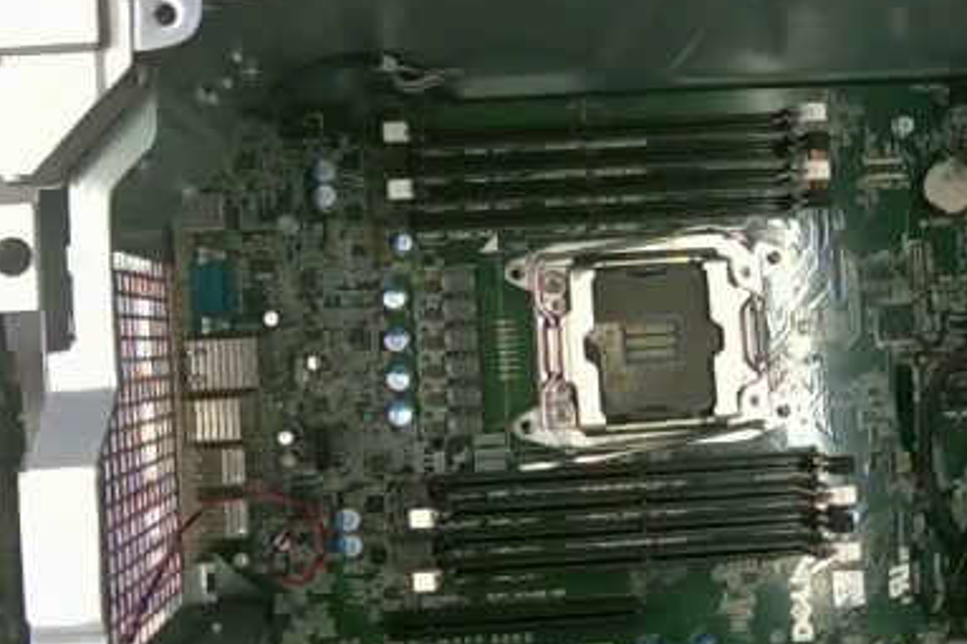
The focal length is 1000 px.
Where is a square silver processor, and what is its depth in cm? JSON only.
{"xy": [650, 329], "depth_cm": 36.0}
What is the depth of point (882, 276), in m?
0.36
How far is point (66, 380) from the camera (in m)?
0.22
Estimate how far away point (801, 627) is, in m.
0.36
